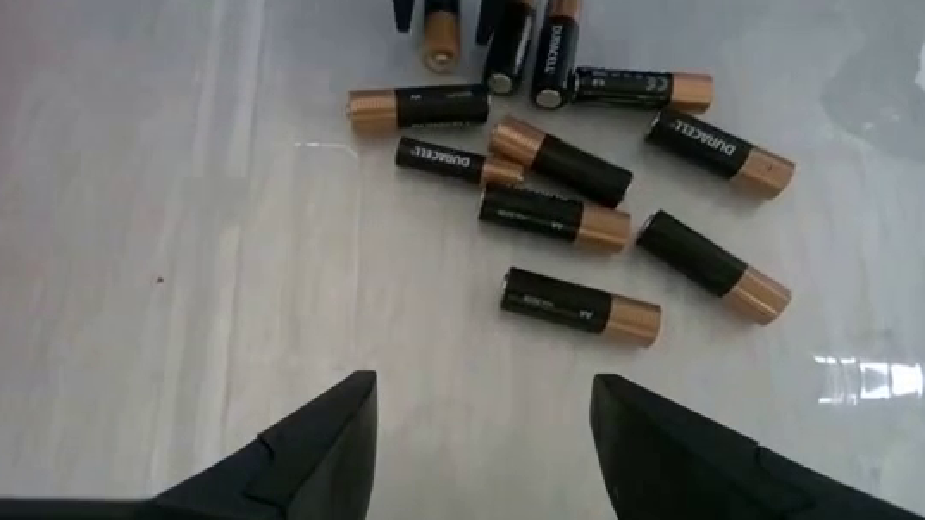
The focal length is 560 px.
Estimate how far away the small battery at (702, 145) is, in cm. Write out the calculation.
True size ≈ 4.9 cm
Edge pixels: (654, 124), (787, 184)
Size in the image = √((787 - 654)² + (184 - 124)²) = 146 px
Distance = focal length · true size / size in the image = 560 · 4.9 / 146 = 18.8 cm
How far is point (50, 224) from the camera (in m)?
0.186
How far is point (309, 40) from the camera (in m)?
0.213
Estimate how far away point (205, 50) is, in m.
0.210
